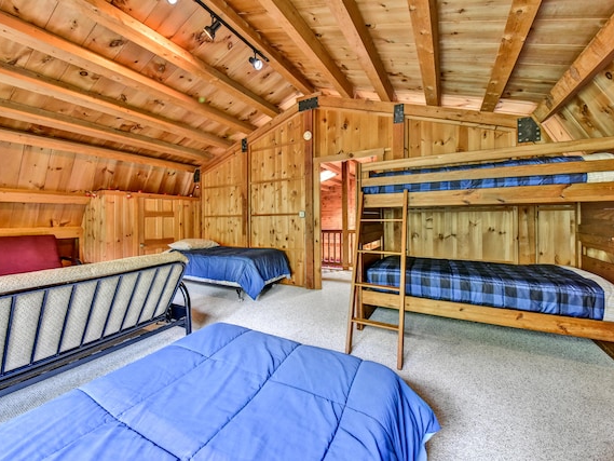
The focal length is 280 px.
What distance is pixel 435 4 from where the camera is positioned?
6.83 feet

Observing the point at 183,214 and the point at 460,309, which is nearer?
the point at 460,309

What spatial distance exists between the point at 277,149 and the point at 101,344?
389 cm

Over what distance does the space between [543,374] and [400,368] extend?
1009 mm

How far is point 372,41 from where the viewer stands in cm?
275

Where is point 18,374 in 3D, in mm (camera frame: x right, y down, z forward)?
(-1651, 822, 1532)

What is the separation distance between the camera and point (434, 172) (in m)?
2.59

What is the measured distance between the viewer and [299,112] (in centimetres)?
469

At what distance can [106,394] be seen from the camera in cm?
99

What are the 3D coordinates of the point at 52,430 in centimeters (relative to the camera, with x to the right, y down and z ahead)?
(-76, 60, 81)

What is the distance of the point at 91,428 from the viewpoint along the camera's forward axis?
831 millimetres

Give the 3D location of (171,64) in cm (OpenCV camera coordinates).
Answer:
(-162, -197, 325)

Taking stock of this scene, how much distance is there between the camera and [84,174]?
4476 millimetres

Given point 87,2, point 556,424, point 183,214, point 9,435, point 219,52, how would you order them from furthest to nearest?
1. point 183,214
2. point 219,52
3. point 87,2
4. point 556,424
5. point 9,435

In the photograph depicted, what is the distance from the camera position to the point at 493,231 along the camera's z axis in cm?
354

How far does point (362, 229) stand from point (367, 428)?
210cm

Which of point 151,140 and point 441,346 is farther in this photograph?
point 151,140

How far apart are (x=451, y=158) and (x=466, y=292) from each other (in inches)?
45.6

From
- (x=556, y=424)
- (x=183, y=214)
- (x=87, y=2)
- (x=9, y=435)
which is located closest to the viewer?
(x=9, y=435)

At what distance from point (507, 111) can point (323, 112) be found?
2.48 meters

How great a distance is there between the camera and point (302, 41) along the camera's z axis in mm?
2661

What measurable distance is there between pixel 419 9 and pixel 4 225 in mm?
5846
